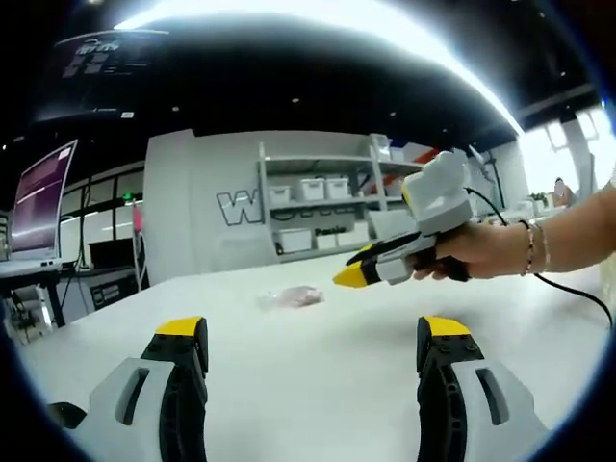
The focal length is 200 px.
Query: The surface at (314, 182) — depth?
Result: 229cm
Query: Kindly provide the distance between the surface at (272, 139) and the surface at (449, 259).
Result: 312cm
Query: What's the camera's distance to the surface at (272, 139)?
Result: 288cm
